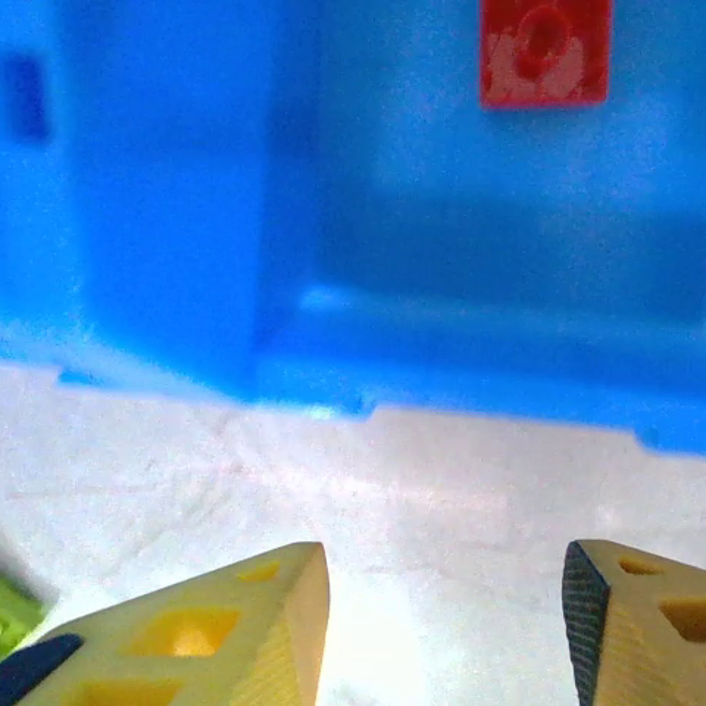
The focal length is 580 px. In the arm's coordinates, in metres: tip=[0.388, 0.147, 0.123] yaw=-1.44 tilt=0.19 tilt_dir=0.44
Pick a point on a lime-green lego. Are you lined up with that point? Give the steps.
Lime-green lego: at (8, 614)
Spot straight below the gripper: (462, 372)
Gap right in the picture ≈ -0.187 m
Gap up in the picture ≈ -0.104 m
Picture right, in the arm's axes = (cos(yaw), sin(yaw)) = (cos(-1.44), sin(-1.44)) = (0.130, -0.991)
Picture up, in the arm's axes = (-sin(yaw), cos(yaw)) = (0.991, 0.130)
Move = gap right · picture right + gap up · picture up = -0.187 · (0.130, -0.991) + (-0.104) · (0.991, 0.130) = (-0.127, 0.172) m
Target = tip + move = (0.388, 0.147) + (-0.127, 0.172) = (0.261, 0.319) m
Length of the move = √((-0.127)² + 0.172²) = 0.214 m
Lined up (within 0.02 m)? 0.214 ≥ 0.02, so no
